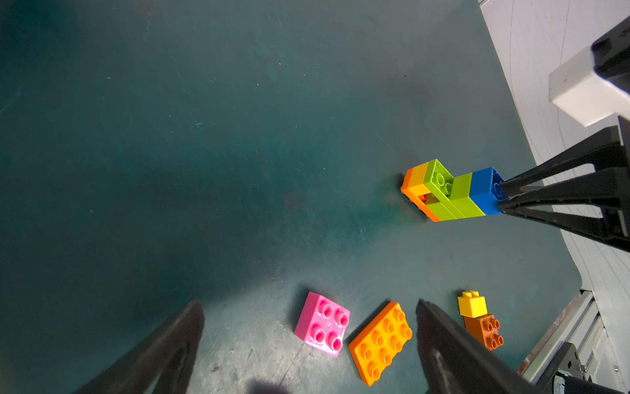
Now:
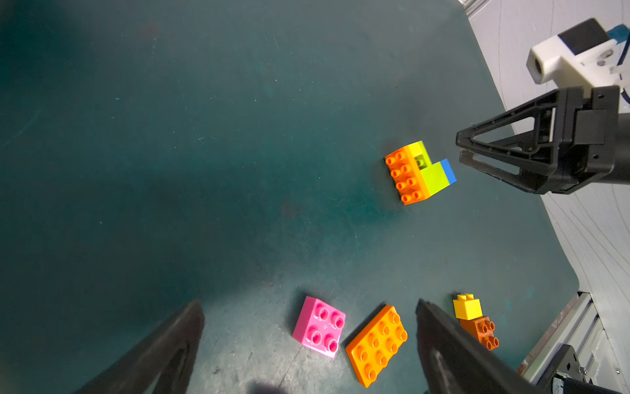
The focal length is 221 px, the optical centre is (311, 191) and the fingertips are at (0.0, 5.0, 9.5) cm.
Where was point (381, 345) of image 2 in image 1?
[385, 343]
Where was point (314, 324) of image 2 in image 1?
[317, 321]
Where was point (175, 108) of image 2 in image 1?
[171, 90]
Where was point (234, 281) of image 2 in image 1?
[234, 275]
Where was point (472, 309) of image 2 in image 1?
[477, 307]
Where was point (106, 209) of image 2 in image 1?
[97, 197]
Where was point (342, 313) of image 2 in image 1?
[346, 310]
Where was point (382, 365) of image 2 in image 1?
[385, 363]
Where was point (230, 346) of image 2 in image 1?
[229, 343]
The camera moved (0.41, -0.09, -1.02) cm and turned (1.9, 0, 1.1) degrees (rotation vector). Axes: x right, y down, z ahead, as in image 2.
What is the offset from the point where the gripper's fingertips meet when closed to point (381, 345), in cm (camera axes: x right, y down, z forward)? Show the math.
Same point in image 1: (385, 343)
Lens distortion: small
Corrected for the turn = (385, 343) rotated by (-1.9, 0, -1.1) degrees = (390, 353)
Parallax in x = 390 - 381 = 9 px, too small to triangulate
Depth ~ 19.9 cm
Right of the camera ~ 6.3 cm
Down from the camera ~ 13.1 cm
From the fingertips = (right, down, depth) - fingertips = (6.3, 13.1, 19.9) - (0.0, 5.0, 9.5) = (6.3, 8.1, 10.4) cm
Between the fingers? no
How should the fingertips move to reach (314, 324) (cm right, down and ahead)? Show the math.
Same point in image 1: (317, 321)
Lens distortion: small
Corrected for the turn = (317, 321) rotated by (-1.9, 0, -1.1) degrees = (320, 331)
Parallax in y = 331 - 324 = 7 px, too small to triangulate
Depth ~ 16.8 cm
Right of the camera ~ 0.2 cm
Down from the camera ~ 9.5 cm
From the fingertips = (right, down, depth) - fingertips = (0.2, 9.5, 16.8) - (0.0, 5.0, 9.5) = (0.2, 4.5, 7.3) cm
Between the fingers? no
